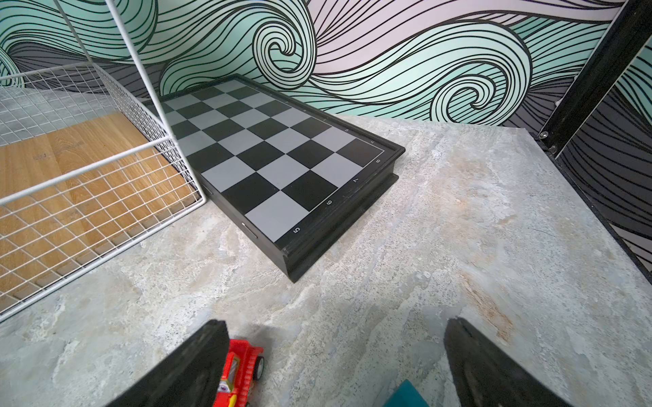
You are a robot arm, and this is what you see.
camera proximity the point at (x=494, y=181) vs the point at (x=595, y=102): The point at (x=494, y=181).
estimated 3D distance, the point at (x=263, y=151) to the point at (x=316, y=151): 2.5in.
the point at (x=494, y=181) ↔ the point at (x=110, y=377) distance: 16.5in.
